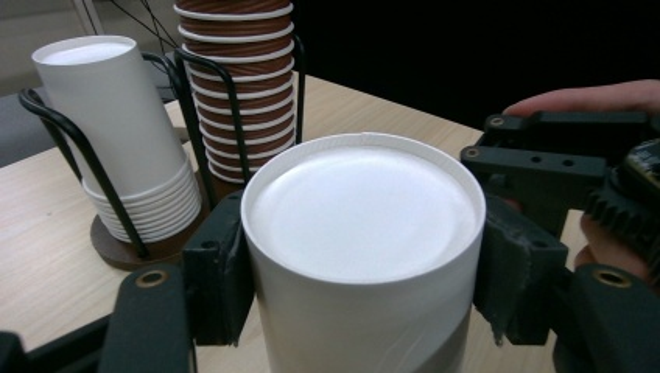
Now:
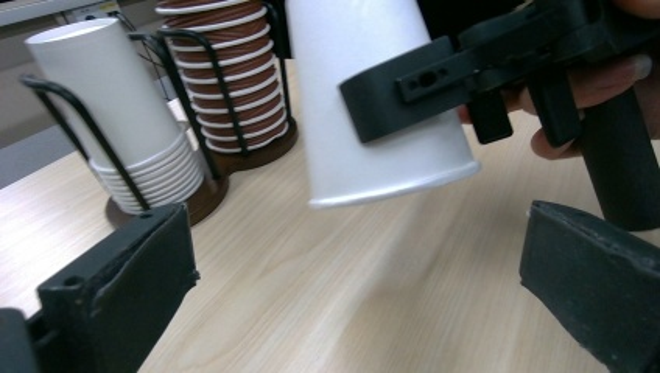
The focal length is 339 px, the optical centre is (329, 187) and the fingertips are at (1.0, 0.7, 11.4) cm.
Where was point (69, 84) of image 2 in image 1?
[72, 112]
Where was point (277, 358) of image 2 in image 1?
out of view
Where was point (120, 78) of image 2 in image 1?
[129, 109]
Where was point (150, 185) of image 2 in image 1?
[144, 217]
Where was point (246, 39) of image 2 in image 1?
[269, 75]
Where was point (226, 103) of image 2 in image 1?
[237, 135]
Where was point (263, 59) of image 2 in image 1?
[284, 95]
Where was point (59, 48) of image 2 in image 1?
[67, 73]
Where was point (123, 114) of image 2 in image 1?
[126, 145]
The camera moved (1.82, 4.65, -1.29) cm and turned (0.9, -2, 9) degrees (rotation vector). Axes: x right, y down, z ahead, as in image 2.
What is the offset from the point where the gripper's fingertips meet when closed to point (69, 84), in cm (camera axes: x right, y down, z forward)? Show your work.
In image 1: (72, 112)
Lens distortion: small
With the camera's turn undone = (72, 112) rotated by (-0.9, 2, -9) degrees = (83, 158)
Shift in y = 158 - 84 = 74 px
Pixels from centre = 158 - 187 = -29 px
Depth = (focal length * move down - pixels from centre * move ahead) / shift = (339 * 4.65 - (-29) * (-1.29)) / 74 = (1576.35 - 37.41) / 74 = 1538.94 / 74 = 20.8 cm
Right of the camera: about -16.2 cm
Down from the camera: about -6.4 cm
From the fingertips = (right, down, depth) - fingertips = (-16.2, -6.4, 20.8) - (1.0, 0.7, 11.4) = (-17.2, -7.1, 9.4) cm
Would the fingertips close on that exact spot? no
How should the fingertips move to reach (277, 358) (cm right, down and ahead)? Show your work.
In image 1: out of view, so can't triangulate
Depth by eye: about 18.3 cm
Right of the camera = (x - centre x) * depth / focal length = (277 - 329) * 18.3 / 339 = -2.8 cm
Down from the camera = (y - centre y) * depth / focal length = (358 - 187) * 18.3 / 339 = 9.2 cm
From the fingertips = (right, down, depth) - fingertips = (-2.8, 9.2, 18.3) - (1.0, 0.7, 11.4) = (-3.8, 8.5, 6.9) cm
Would the fingertips close on that exact spot? no
